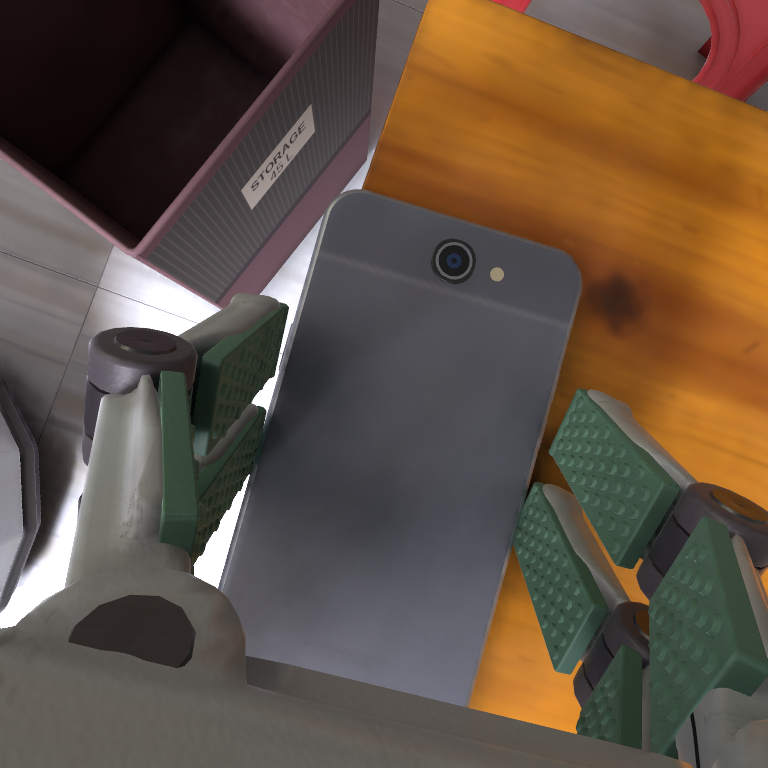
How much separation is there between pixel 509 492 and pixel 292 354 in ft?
0.238

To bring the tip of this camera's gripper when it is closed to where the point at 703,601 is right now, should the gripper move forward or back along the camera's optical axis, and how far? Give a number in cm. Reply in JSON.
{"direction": "back", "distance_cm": 6.0}

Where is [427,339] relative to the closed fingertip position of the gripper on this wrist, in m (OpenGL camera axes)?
(0.006, 0.030, -0.014)

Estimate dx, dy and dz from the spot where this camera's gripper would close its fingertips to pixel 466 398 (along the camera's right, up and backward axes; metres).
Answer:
(0.017, 0.013, -0.015)

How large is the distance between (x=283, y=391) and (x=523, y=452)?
0.230 ft

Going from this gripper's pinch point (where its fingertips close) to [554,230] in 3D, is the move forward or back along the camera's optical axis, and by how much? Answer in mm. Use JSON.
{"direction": "forward", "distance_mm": 25}

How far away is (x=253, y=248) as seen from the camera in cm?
64.8

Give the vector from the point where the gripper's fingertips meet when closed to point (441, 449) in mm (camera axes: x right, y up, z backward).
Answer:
(10, -1, -15)

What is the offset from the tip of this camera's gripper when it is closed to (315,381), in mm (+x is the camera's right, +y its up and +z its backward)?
(-25, 18, -12)

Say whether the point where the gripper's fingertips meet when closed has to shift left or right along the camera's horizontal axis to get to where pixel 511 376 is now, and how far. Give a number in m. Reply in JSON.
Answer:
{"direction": "right", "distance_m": 0.030}

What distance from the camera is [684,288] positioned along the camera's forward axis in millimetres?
155

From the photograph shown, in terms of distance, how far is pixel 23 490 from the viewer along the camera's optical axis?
2.331 ft

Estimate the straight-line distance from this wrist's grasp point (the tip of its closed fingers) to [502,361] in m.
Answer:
0.040

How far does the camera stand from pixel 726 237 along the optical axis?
6.15 inches

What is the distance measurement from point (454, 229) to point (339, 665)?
126 mm

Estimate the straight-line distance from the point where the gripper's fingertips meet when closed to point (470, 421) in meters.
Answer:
0.025

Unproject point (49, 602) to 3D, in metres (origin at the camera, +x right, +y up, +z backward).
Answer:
(-0.024, -0.016, -0.037)

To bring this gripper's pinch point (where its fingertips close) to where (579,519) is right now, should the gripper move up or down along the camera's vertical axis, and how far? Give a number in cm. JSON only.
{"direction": "down", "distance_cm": 1.8}

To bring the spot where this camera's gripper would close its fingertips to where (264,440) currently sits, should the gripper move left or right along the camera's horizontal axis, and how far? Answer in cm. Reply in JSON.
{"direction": "left", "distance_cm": 3.9}

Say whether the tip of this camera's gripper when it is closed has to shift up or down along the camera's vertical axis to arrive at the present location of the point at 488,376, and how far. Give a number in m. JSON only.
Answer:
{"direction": "up", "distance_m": 0.019}
